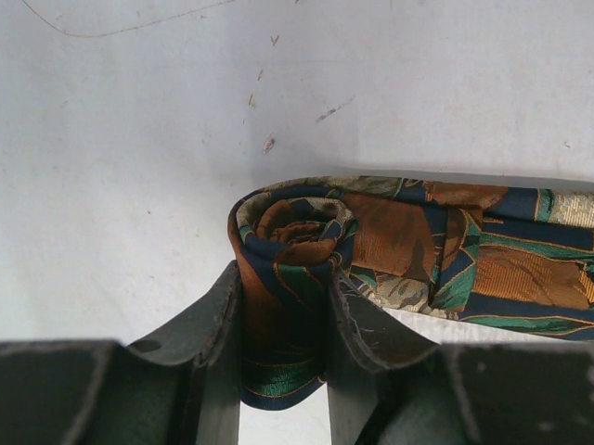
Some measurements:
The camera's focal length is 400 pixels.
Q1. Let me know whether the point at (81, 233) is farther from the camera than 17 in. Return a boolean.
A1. false

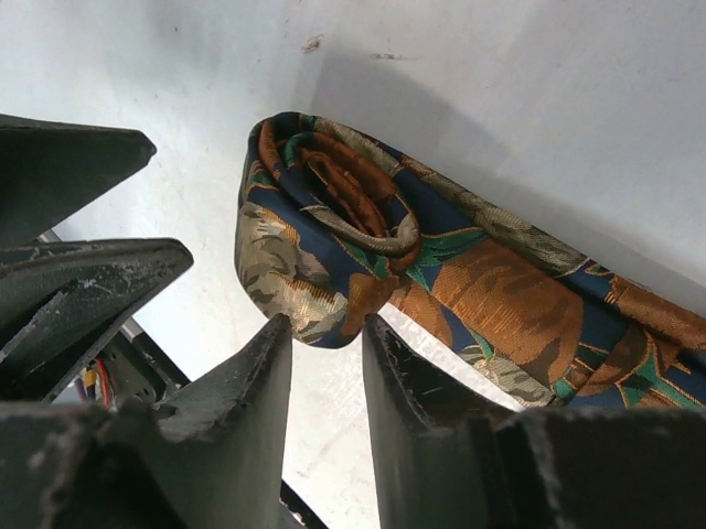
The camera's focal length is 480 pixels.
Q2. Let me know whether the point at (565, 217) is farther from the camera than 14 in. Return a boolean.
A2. false

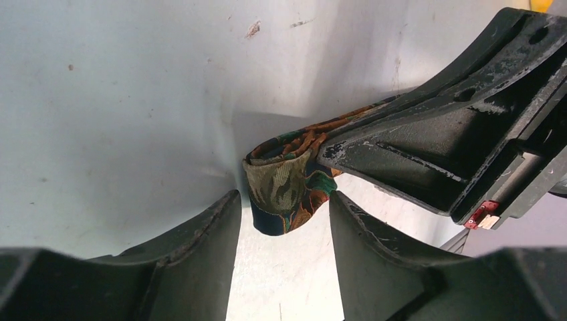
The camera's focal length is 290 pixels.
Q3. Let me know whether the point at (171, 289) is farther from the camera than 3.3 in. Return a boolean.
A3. false

